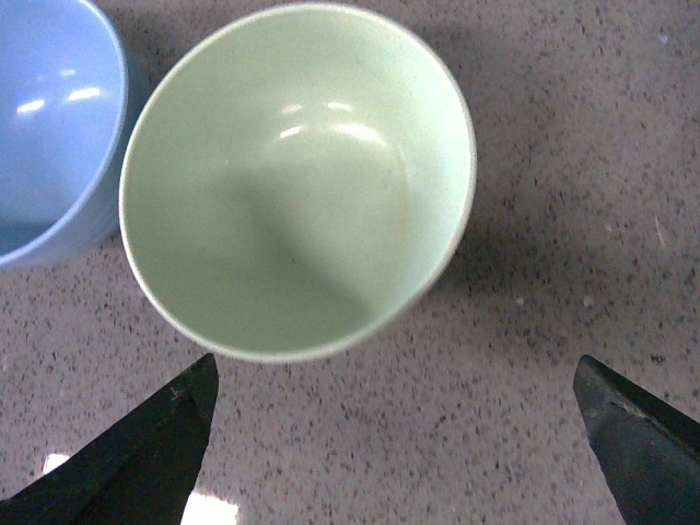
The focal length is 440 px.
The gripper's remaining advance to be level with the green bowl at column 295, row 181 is five inches.
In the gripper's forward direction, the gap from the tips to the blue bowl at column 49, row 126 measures seven inches.
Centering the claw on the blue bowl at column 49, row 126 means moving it seven inches left and one inch up.
